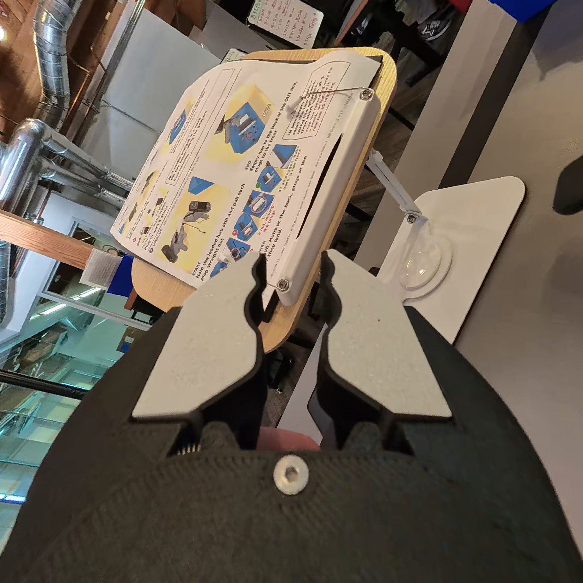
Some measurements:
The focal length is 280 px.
(1) What's the camera depth reading for the spot at pixel (x=339, y=335)? Answer in cm.
Solution: Maybe 8.2 cm.
(2) Determine whether the spot at pixel (x=309, y=240) is positioned at a distance of less than 10 cm from the camera.
Solution: no
(3) Distance from camera to the spot at pixel (x=200, y=117): does it exceed 20 cm?
Solution: yes
(4) Give me the range from the camera to the spot at pixel (x=227, y=67). Answer in cm.
Solution: Looks like 35.9 cm.
(5) I'd like the distance from the camera to the spot at pixel (x=25, y=45). Answer in cm.
Solution: 282.9 cm, roughly.
(6) What is the depth value of the spot at pixel (x=113, y=194)? Answer in cm.
Solution: Around 367.5 cm.
(7) Let me know whether the spot at pixel (x=312, y=274) is farther from the camera than 20 cm.
Solution: yes
